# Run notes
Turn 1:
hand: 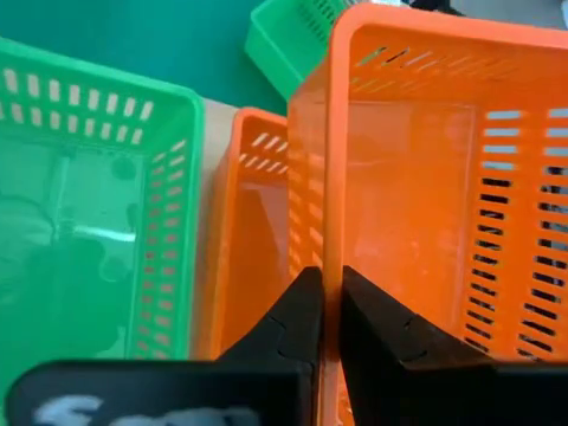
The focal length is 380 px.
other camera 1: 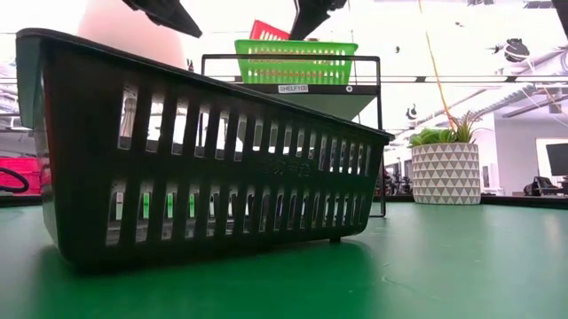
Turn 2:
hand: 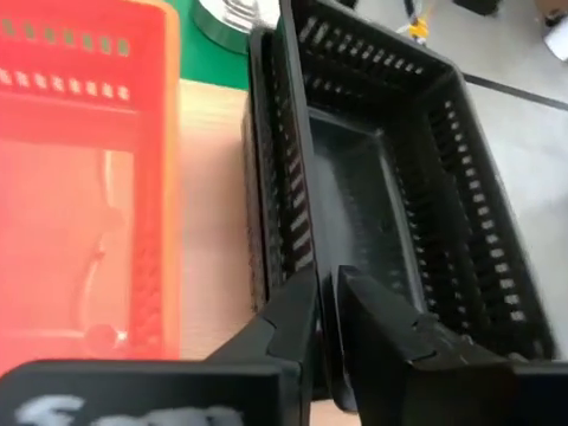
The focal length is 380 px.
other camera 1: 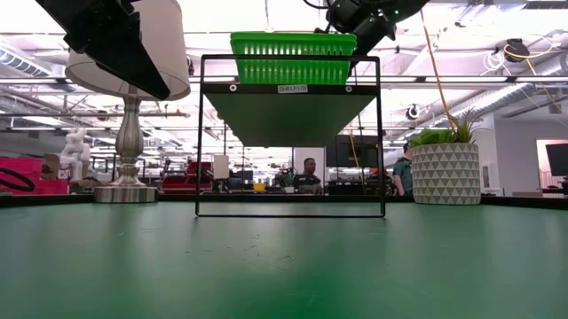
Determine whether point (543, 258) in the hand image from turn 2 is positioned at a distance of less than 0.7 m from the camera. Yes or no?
no
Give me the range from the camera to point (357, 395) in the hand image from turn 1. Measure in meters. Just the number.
0.080
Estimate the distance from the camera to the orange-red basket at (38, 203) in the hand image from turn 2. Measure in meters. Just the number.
0.170
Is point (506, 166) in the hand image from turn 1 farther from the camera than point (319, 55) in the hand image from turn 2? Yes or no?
no
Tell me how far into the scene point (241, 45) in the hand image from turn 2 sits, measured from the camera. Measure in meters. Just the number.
0.436
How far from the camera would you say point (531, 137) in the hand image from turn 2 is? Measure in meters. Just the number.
2.088
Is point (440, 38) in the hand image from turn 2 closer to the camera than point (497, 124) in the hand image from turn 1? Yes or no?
no
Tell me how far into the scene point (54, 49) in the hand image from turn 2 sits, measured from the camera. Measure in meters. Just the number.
0.162
